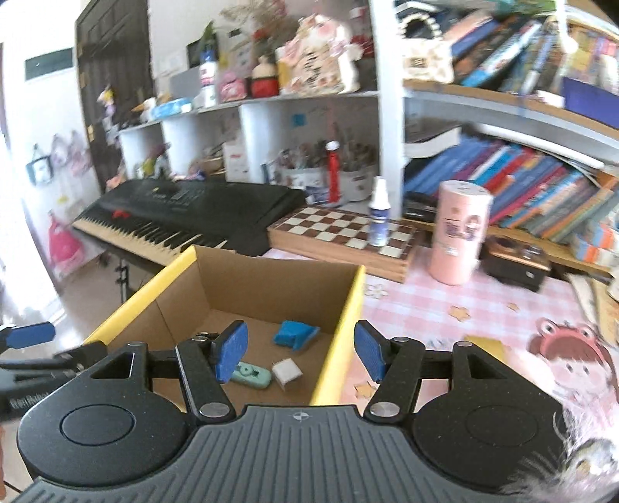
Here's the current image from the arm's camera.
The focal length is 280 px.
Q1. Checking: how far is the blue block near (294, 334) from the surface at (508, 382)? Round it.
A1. 31 centimetres.

